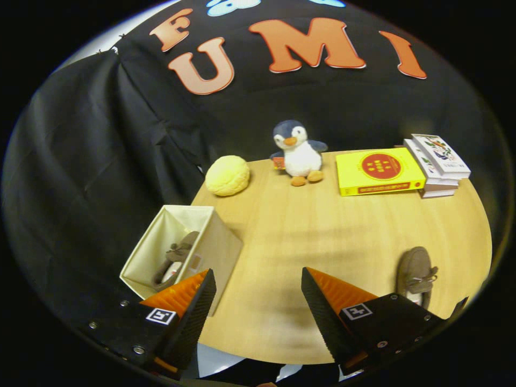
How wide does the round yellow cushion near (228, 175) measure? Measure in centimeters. 16 cm
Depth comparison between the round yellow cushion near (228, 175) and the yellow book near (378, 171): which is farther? the round yellow cushion
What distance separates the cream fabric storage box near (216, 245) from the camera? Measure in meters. 0.35 m
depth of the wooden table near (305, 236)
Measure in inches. 17 in
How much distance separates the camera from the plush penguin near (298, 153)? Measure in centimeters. 51 cm
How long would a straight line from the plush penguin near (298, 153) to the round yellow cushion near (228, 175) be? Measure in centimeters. 24 cm
